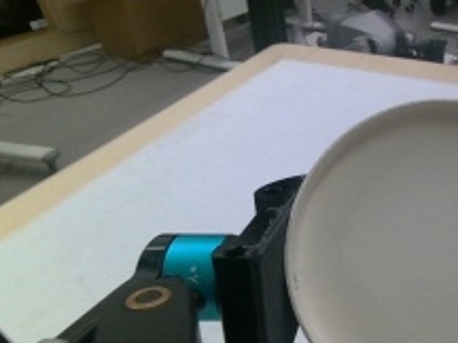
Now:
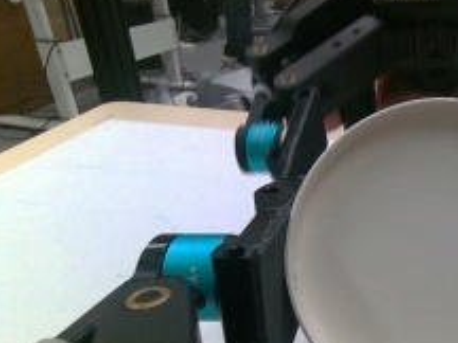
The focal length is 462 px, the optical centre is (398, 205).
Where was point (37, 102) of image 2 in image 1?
[195, 39]
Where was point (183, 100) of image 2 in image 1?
[314, 41]
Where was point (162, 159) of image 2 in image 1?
[329, 96]
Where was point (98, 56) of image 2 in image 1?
out of view
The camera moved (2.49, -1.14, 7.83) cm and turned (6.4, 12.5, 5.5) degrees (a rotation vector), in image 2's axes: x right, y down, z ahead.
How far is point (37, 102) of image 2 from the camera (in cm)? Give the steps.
Match in image 1: (195, 39)
Lens distortion: too large to triangulate
Depth by eye ≈ 222.4 cm
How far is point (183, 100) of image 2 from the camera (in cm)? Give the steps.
Match in image 1: (314, 41)
Lens distortion: small
Corrected for the turn = (314, 41) rotated by (-6.4, -12.5, -5.5) degrees = (195, 102)
Disparity in x = 195 − 183 = 12 px
Pixels from centre = 195 − 398 = -203 px
Depth = (focal length × move right − pixels from centre × move ahead) / disparity = (462 × 2.49 − (-203) × 7.83) / 12 = (1150.38 − (-1589.49)) / 12 = 2739.87 / 12 = 228.3 cm
